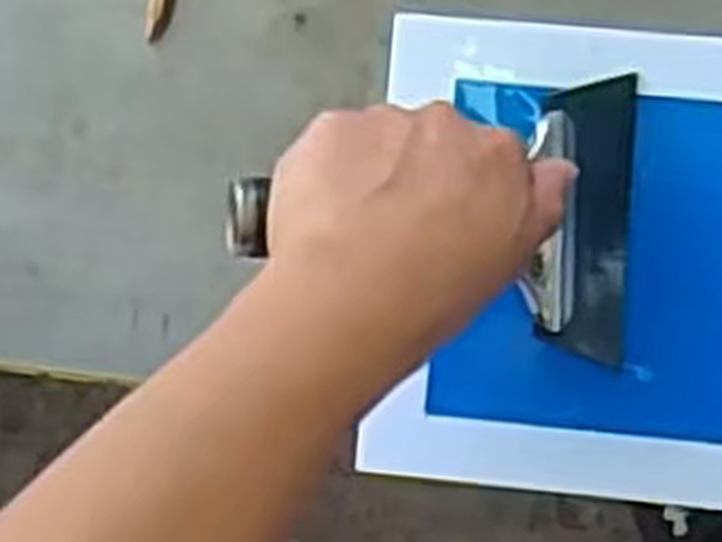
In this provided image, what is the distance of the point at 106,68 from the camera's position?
656mm

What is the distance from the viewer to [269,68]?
2.115 ft

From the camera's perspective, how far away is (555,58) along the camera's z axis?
0.617m

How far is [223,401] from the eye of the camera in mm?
407

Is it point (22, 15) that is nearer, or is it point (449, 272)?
point (449, 272)

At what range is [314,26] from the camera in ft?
2.096

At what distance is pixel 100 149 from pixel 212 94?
2.24 inches

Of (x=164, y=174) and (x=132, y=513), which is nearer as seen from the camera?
(x=132, y=513)

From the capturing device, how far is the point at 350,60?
0.635 meters

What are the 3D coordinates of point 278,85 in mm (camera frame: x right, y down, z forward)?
(-36, -81, 644)

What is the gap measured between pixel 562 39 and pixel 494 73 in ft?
0.106

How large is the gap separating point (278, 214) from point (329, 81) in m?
0.138

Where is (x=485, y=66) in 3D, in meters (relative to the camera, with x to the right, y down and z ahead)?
(0.054, -0.088, 0.623)

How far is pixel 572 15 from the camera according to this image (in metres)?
0.617

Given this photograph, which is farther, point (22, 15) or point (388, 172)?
point (22, 15)

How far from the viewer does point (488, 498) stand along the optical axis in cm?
135.3

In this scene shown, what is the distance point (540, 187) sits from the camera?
548mm

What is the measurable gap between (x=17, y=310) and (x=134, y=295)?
0.175 feet

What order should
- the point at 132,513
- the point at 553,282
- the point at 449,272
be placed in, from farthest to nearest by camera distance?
the point at 553,282
the point at 449,272
the point at 132,513

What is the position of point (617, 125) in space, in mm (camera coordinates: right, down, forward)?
(109, -62, 608)

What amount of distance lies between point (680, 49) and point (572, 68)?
4.6cm

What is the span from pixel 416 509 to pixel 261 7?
2.656 ft

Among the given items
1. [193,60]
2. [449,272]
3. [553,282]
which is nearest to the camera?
[449,272]
